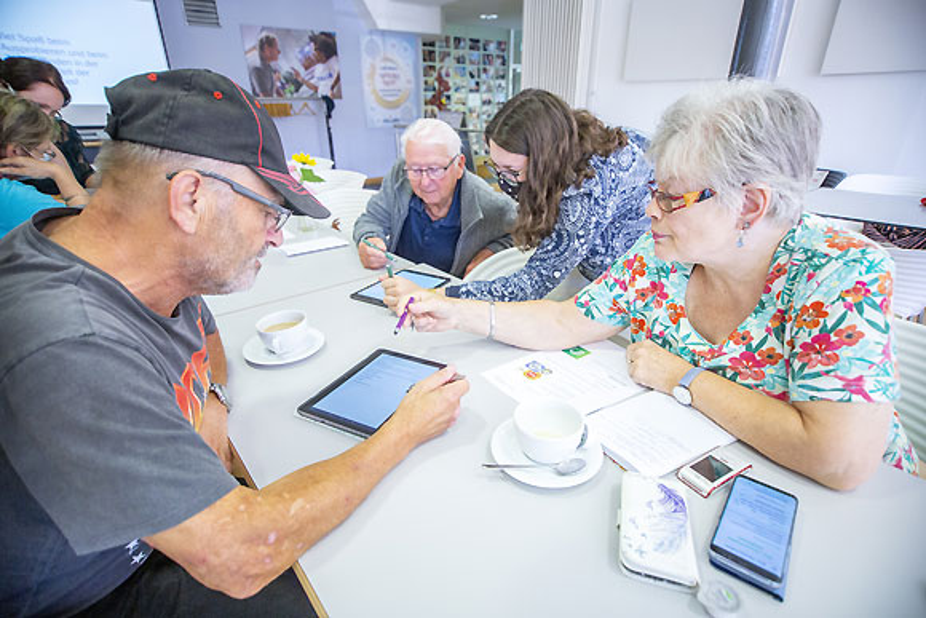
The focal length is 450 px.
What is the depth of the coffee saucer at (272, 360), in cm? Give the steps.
Edge pixels: (242, 354), (326, 342)
Real size parallel to the image plane ≈ 21.9 cm
Apparent size = √((326 - 242)² + (354 - 342)²) = 85 px
Depth = focal length × real size / apparent size = 450 × 21.9 / 85 = 115.9 cm
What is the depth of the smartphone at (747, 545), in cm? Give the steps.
Edge pixels: (780, 488), (745, 582)
Real size parallel to the image plane ≈ 13.9 cm
Apparent size = √((780 - 745)² + (582 - 488)²) = 100 px
Depth = focal length × real size / apparent size = 450 × 13.9 / 100 = 62.5 cm
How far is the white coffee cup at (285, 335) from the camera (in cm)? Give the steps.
Edge pixels: (255, 327), (308, 326)
Real size parallel to the image plane ≈ 13.4 cm
Apparent size = √((308 - 255)² + (327 - 326)²) = 53 px
Depth = focal length × real size / apparent size = 450 × 13.4 / 53 = 113.8 cm
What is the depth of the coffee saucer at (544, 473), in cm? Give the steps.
Edge pixels: (489, 448), (603, 463)
Real size parallel to the image plane ≈ 19.9 cm
Apparent size = √((603 - 489)² + (463 - 448)²) = 115 px
Depth = focal length × real size / apparent size = 450 × 19.9 / 115 = 77.9 cm
